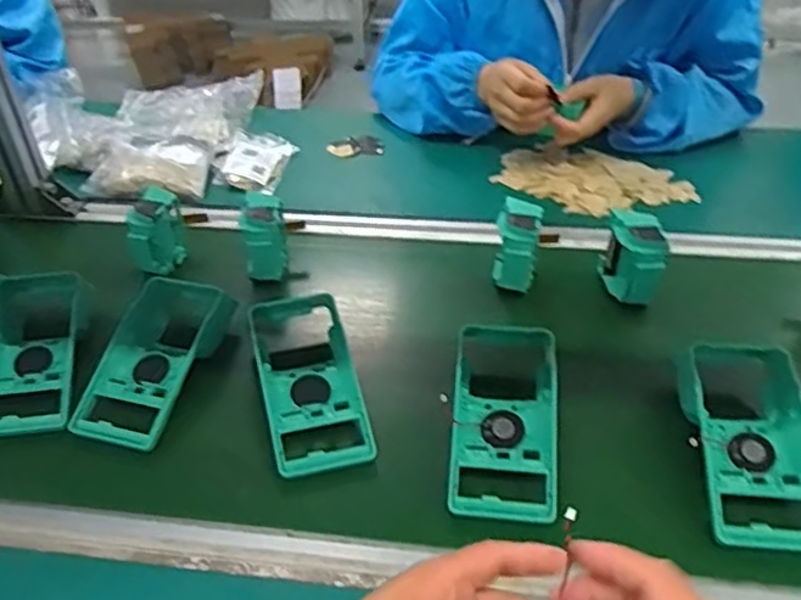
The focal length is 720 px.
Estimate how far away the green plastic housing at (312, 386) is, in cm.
63.1
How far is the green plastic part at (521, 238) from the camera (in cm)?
73.8
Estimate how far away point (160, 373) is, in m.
0.639
